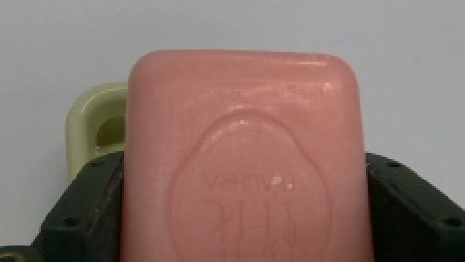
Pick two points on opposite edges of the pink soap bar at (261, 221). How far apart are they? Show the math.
True size ≈ 4.4 cm
Endpoints: (123, 221), (369, 221)
Apparent size = 369 - 123 = 246 px
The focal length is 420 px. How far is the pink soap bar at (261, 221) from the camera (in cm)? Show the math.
Distance from the camera = focal length × true size / apparent size = 420 × 4.4 / 246 = 7.5 cm
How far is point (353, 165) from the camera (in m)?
0.077
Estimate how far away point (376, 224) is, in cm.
7.9
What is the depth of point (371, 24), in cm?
24.5
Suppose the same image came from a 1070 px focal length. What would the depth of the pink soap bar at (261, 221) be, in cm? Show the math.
Distance from the camera = focal length × true size / apparent size = 1070 × 4.4 / 246 = 19.1 cm
